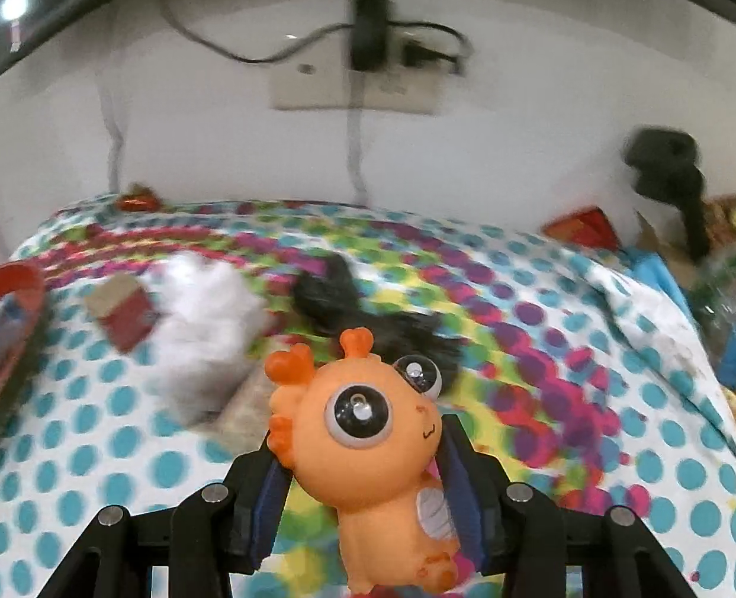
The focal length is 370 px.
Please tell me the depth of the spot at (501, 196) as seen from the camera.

about 14.1 in

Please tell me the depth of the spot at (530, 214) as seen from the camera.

about 14.3 in

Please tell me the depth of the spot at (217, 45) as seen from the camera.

about 11.8 in

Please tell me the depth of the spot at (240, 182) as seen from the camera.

about 16.1 in

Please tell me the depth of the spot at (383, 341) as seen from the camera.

about 8.0 in

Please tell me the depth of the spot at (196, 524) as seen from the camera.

about 2.4 in

